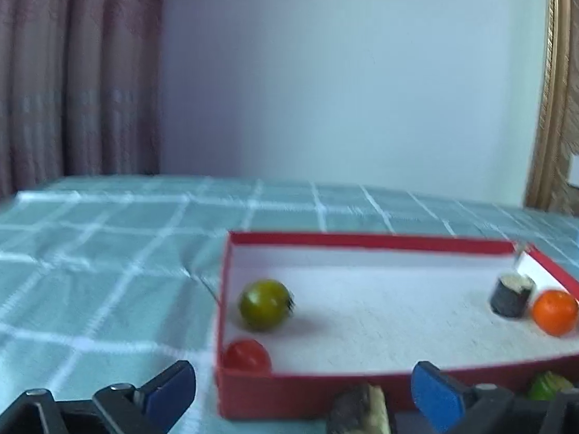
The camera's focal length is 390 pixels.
### With the gripper opened to 2cm, will the olive-green ball fit between the fingers?
No

### Farther one, the rough brown chunk or the olive-green ball? Tell me briefly.
It would be the olive-green ball.

### What's the camera's distance to the checked cloth? Tell me briefly.
Estimated at 31.0cm.

